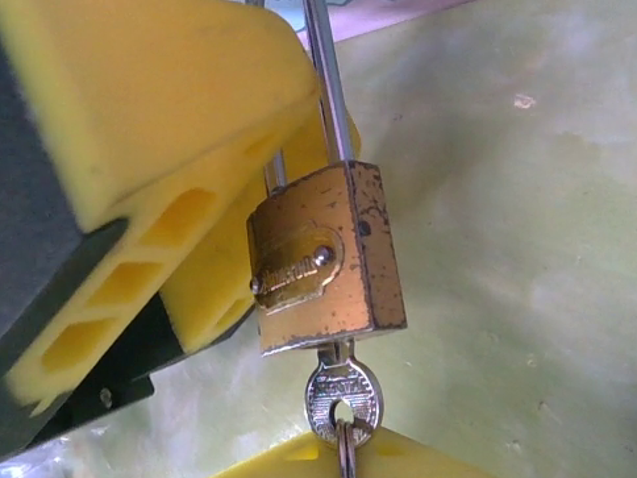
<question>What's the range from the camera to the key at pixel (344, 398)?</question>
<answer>From the viewpoint of this photo, the key at pixel (344, 398) is 7.8 cm away.</answer>
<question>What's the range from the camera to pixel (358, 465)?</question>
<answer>From the viewpoint of this photo, pixel (358, 465) is 7.2 cm away.</answer>
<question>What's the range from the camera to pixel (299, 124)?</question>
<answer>From the viewpoint of this photo, pixel (299, 124) is 7.6 cm away.</answer>
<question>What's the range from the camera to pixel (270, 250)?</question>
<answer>From the viewpoint of this photo, pixel (270, 250) is 8.2 cm away.</answer>
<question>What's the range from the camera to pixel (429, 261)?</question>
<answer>From the viewpoint of this photo, pixel (429, 261) is 10.9 cm away.</answer>
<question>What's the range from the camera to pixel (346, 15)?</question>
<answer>From the viewpoint of this photo, pixel (346, 15) is 13.1 cm away.</answer>
